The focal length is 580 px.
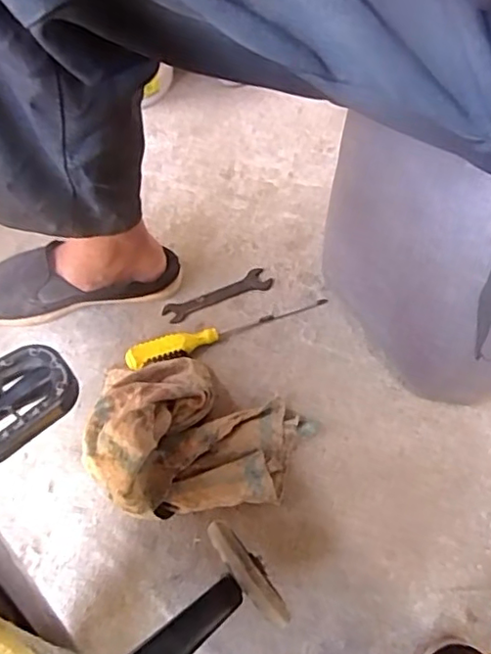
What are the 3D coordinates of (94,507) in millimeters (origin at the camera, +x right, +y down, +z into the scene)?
(-156, 189, 605)

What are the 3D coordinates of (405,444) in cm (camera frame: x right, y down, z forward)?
(18.0, 13.3, 63.5)

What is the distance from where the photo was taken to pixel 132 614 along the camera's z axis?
0.55m

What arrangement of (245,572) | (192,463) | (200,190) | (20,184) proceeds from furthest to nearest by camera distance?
(200,190) → (192,463) → (20,184) → (245,572)

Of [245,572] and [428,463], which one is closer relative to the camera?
[245,572]

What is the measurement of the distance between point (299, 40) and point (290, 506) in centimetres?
43.8

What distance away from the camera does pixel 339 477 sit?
2.028 feet

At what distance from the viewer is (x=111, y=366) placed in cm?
69.5

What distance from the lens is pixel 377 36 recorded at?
0.34 m

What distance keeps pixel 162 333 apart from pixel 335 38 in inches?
17.25

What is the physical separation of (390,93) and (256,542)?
17.06 inches

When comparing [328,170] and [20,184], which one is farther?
[328,170]

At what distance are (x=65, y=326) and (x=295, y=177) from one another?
15.11 inches

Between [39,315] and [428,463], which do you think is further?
[39,315]

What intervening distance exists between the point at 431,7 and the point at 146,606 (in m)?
0.54

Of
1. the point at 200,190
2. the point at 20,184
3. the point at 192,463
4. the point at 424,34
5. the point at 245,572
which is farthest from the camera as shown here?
the point at 200,190

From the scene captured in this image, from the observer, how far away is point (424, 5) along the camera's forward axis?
33.8 centimetres

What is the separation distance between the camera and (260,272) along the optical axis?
76.2cm

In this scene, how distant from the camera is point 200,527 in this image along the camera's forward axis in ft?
1.94

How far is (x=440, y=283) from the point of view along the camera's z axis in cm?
51.4

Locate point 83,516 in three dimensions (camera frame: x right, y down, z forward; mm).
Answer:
(-166, 196, 600)

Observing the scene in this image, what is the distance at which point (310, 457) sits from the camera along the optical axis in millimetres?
633

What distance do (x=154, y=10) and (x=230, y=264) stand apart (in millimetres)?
410
